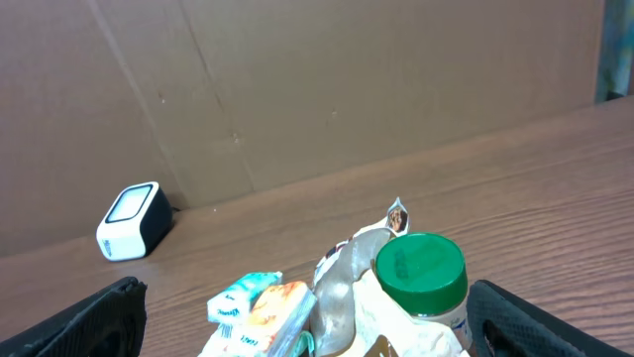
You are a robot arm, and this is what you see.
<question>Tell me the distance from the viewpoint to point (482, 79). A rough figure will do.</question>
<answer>~56 cm</answer>
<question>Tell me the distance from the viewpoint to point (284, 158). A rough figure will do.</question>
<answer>~62 cm</answer>
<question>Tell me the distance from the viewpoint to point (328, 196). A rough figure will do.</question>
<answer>~55 cm</answer>
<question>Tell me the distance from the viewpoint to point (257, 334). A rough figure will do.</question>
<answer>~25 cm</answer>
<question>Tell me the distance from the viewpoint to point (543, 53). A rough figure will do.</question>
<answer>~54 cm</answer>
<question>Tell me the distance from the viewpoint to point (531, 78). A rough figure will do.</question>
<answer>~56 cm</answer>
